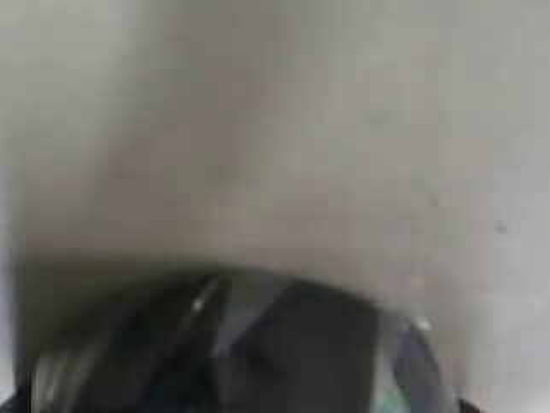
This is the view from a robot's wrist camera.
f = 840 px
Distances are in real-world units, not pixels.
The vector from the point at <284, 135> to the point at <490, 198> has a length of 23 millimeters.
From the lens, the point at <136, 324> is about 93 millimeters away.
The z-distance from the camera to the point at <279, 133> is 76 millimeters.
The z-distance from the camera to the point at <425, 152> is 78 millimeters.
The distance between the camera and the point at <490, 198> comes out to 84 millimeters.
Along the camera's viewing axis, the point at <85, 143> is 76 millimeters out.
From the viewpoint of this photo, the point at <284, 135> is 76 millimeters away.
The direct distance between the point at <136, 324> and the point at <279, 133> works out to 30 millimeters.
